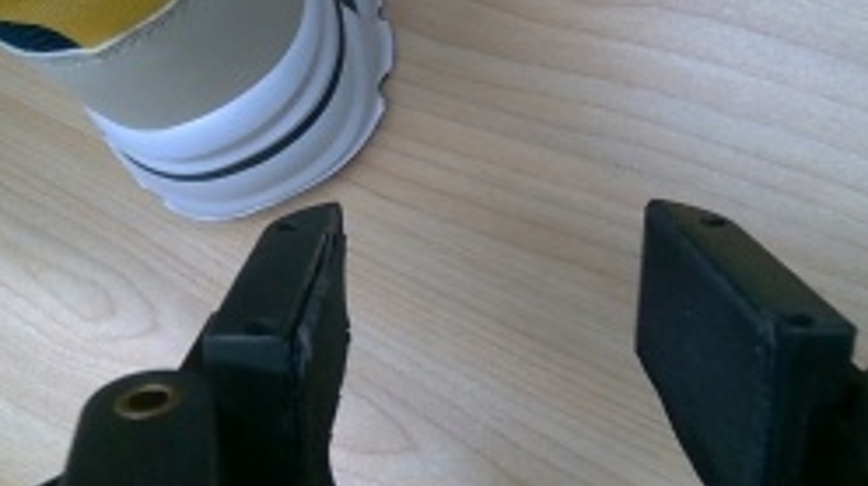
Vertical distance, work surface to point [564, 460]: 0.000 meters
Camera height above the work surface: 0.190 meters
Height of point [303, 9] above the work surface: 0.038 meters
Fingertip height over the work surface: 0.078 meters
